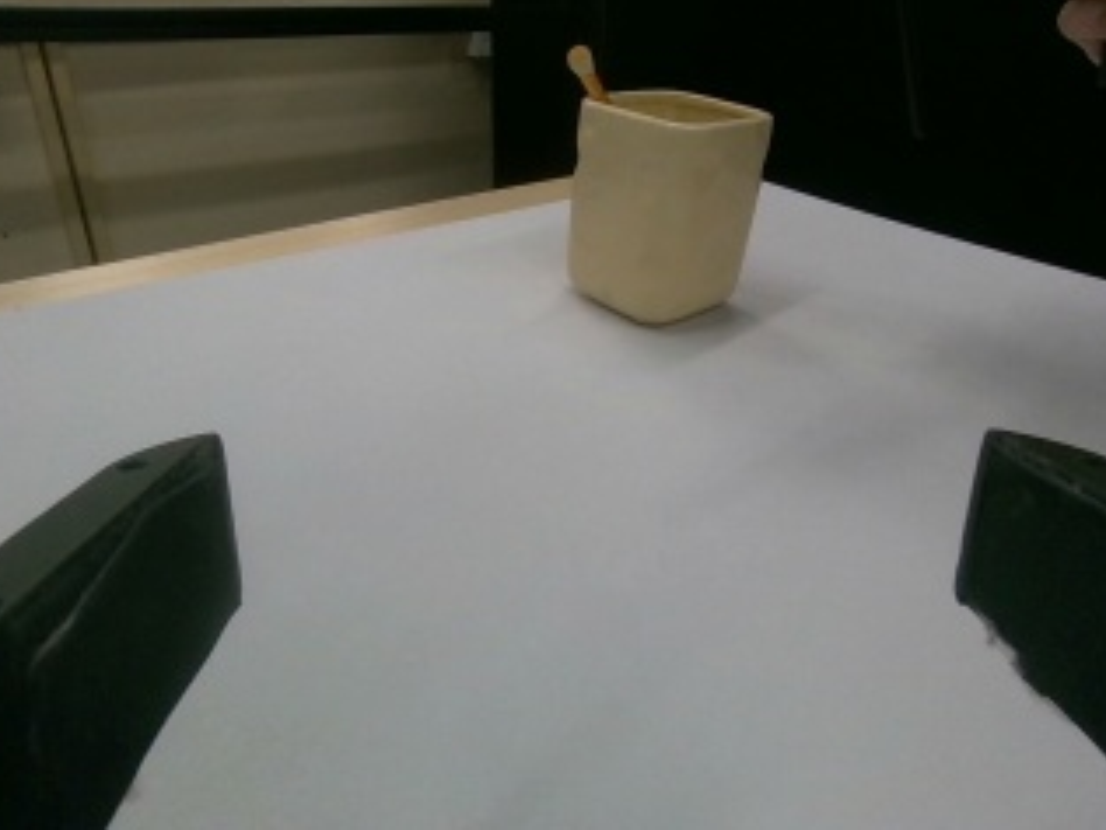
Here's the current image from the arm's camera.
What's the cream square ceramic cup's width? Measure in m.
Maybe 0.10 metres.
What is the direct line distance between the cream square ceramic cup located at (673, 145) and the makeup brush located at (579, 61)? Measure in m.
About 0.07 metres apart.
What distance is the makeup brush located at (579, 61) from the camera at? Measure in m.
It's 0.39 metres away.
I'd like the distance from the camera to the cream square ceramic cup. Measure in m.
Roughly 0.37 metres.
